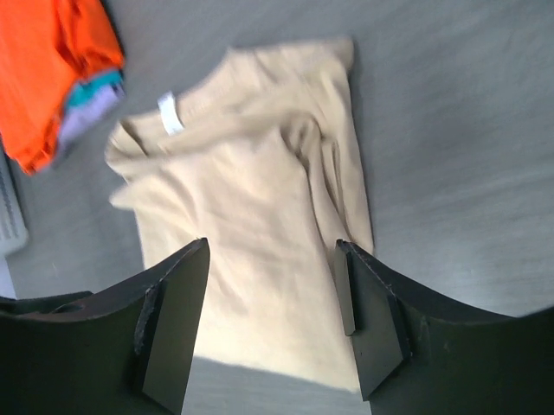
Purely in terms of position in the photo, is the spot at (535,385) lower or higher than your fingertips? lower
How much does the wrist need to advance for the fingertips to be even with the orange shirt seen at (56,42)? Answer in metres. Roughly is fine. about 0.25 metres
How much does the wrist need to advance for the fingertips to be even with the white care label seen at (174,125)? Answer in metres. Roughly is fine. about 0.18 metres
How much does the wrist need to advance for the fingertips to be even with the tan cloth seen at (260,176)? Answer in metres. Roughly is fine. about 0.09 metres
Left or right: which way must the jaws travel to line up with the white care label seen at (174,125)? left
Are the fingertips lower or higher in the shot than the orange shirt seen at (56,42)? lower
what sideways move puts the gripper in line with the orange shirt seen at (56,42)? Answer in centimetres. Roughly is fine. left: 22 centimetres
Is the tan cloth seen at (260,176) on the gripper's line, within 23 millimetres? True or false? false
